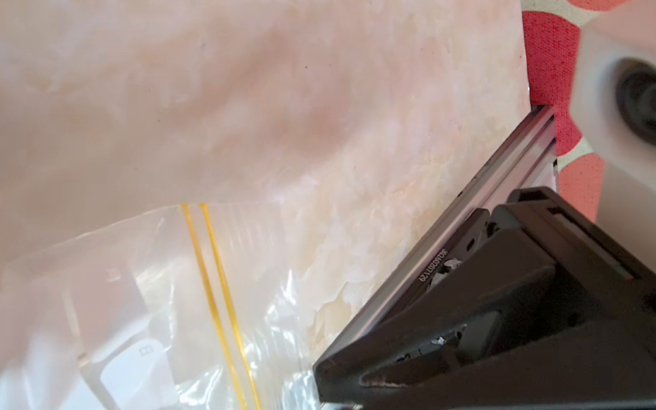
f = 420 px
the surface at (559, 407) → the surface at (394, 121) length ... 9 in
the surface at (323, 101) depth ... 11 in
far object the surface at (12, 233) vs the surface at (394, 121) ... the surface at (394, 121)
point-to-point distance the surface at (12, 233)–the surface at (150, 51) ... 4 in
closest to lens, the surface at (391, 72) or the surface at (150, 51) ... the surface at (150, 51)
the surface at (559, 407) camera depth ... 4 in
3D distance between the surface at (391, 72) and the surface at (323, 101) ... 3 in
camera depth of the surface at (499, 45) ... 17 in
